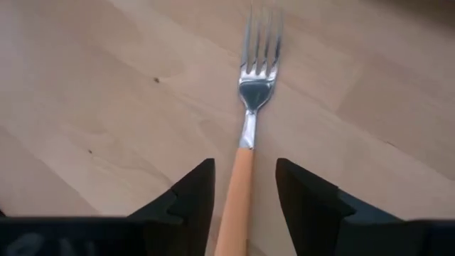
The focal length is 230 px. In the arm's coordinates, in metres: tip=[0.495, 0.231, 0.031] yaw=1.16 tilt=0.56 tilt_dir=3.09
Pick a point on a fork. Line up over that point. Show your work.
Fork: at (245, 128)
Spot straight below the gripper: (256, 166)
Offset right in the image ≈ -0.006 m
Offset up in the image ≈ 0.025 m
Image right, in the arm's axes = (cos(yaw), sin(yaw)) = (cos(1.16), sin(1.16)) = (0.399, 0.917)
Image up, in the arm's axes = (-sin(yaw), cos(yaw)) = (-0.917, 0.399)
Move = offset right · image right + offset up · image up = -0.006 · (0.399, 0.917) + 0.025 · (-0.917, 0.399) = (-0.025, 0.004) m
Goal = tip + move = (0.495, 0.231) + (-0.025, 0.004) = (0.470, 0.235) m
Distance to move = √((-0.025)² + 0.004²) = 0.025 m
Lined up already (within 0.02 m)? 0.025 ≥ 0.02, so no
